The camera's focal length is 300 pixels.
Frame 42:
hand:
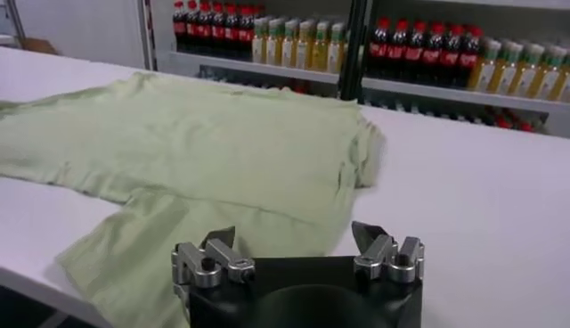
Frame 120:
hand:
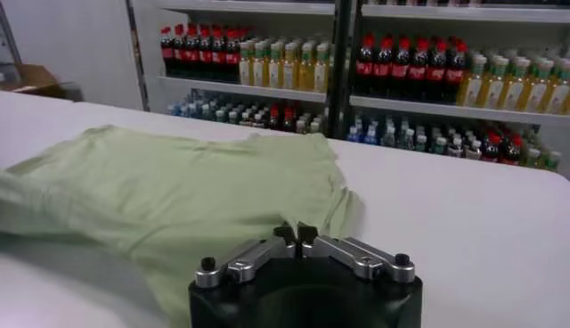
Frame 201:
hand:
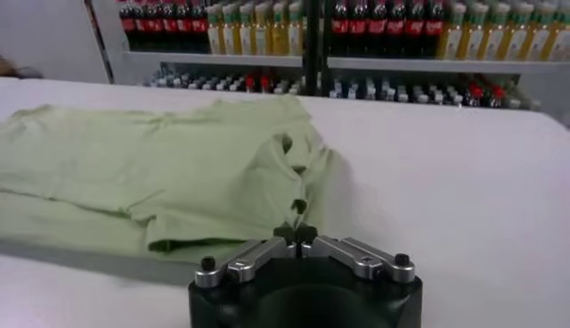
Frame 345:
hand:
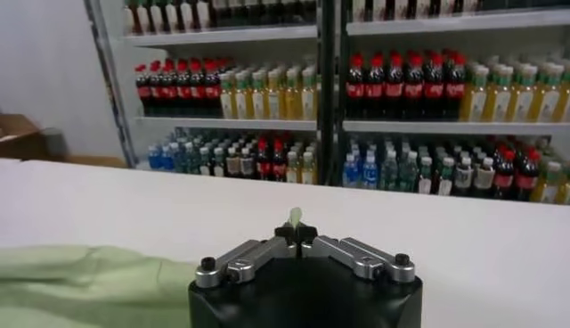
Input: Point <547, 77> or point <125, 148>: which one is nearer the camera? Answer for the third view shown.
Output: point <125, 148>
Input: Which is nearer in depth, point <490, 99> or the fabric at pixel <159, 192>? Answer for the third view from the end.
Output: the fabric at pixel <159, 192>
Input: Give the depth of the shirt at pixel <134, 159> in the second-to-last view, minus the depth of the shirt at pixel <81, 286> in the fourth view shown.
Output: 2.8 inches
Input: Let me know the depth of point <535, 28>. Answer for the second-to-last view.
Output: 41.8 inches
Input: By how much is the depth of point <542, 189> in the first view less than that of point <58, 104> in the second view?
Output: 16.7 inches
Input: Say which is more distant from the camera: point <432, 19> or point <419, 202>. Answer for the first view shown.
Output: point <432, 19>
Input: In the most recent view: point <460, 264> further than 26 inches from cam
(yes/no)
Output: no
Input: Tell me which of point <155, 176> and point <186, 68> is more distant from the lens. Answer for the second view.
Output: point <186, 68>
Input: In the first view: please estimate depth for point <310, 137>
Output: 19.1 inches
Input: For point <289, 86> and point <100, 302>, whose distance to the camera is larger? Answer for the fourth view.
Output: point <289, 86>
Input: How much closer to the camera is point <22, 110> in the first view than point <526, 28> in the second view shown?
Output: 31.8 inches
